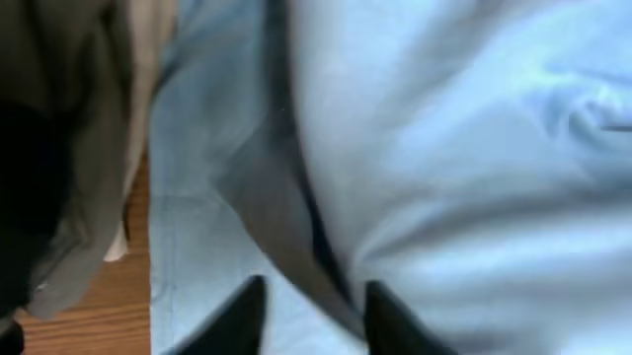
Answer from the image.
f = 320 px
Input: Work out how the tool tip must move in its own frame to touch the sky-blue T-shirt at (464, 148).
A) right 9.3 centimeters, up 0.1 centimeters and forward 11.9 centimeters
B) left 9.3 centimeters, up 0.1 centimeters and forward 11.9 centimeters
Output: A) right 9.3 centimeters, up 0.1 centimeters and forward 11.9 centimeters
